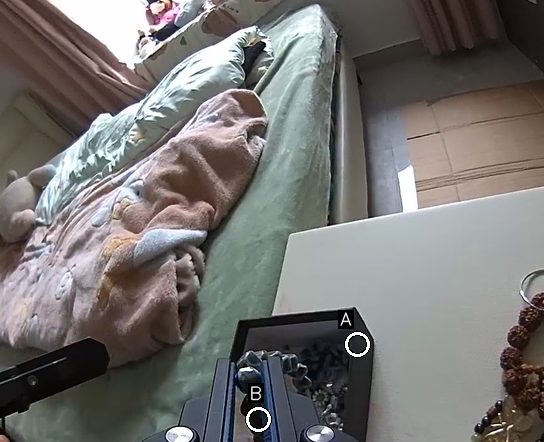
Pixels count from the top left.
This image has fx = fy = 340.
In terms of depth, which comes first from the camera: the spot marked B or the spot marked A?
The spot marked B.
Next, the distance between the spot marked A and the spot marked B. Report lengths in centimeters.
12.9 centimeters.
